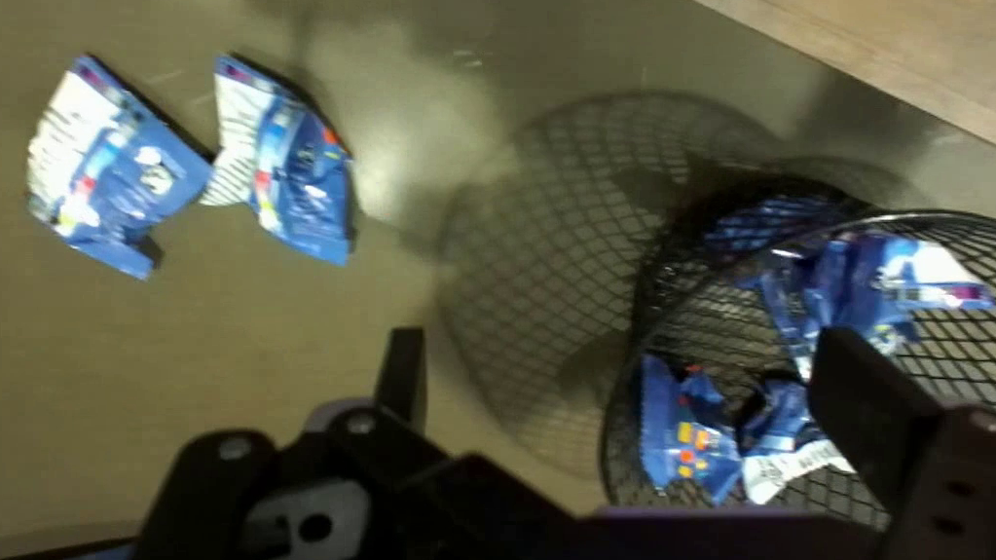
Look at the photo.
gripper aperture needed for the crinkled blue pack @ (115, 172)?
6.5 cm or so.
